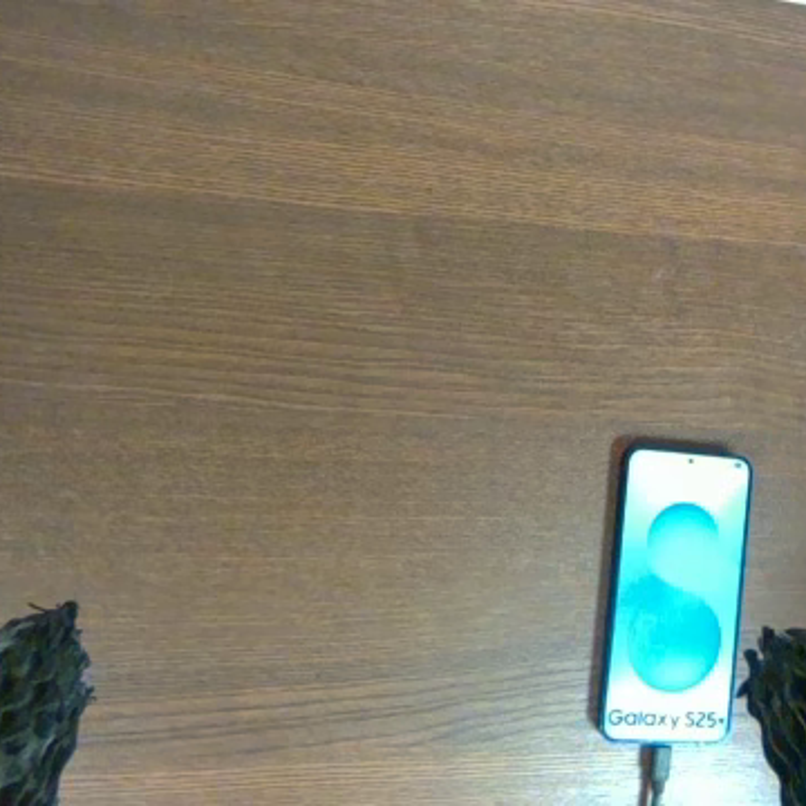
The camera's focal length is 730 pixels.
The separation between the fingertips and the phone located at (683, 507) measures 33.2 cm.
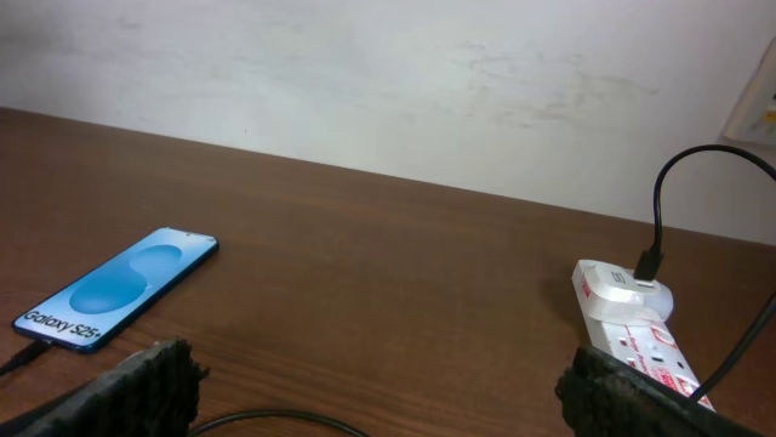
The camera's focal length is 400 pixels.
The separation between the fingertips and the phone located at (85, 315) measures 31.8 cm.
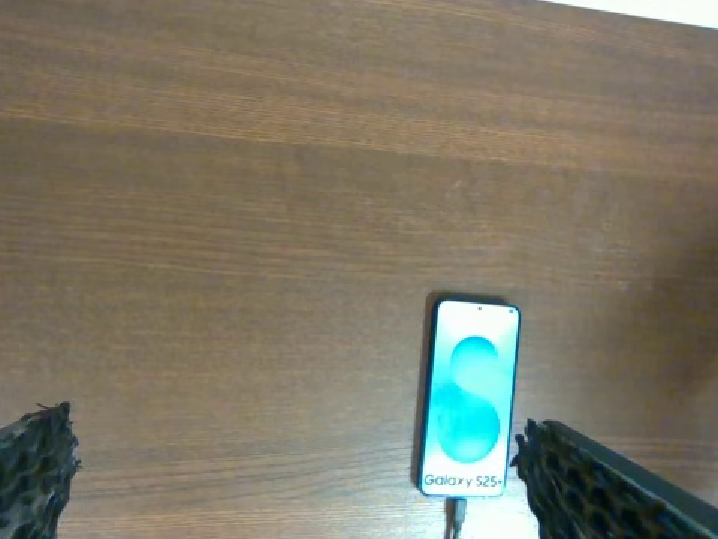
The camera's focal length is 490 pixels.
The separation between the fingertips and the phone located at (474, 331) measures 33.2 cm.
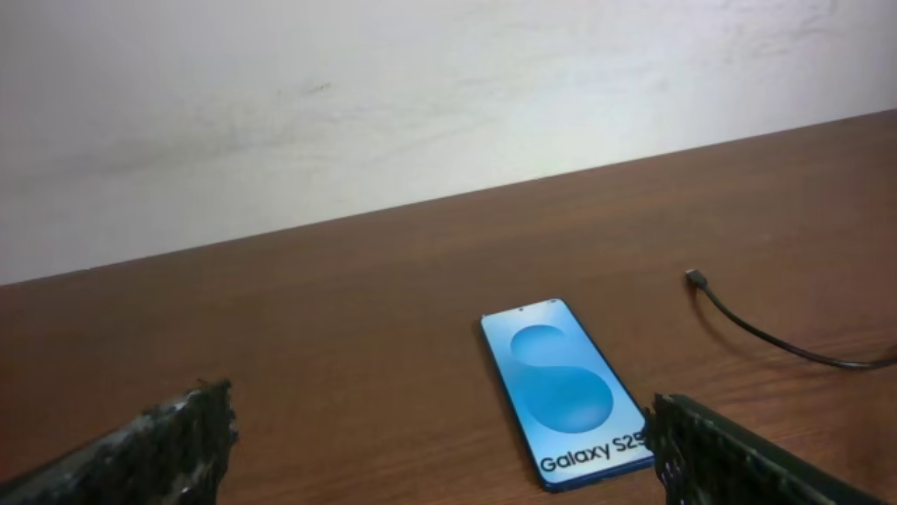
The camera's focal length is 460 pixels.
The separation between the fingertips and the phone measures 21.7 cm.
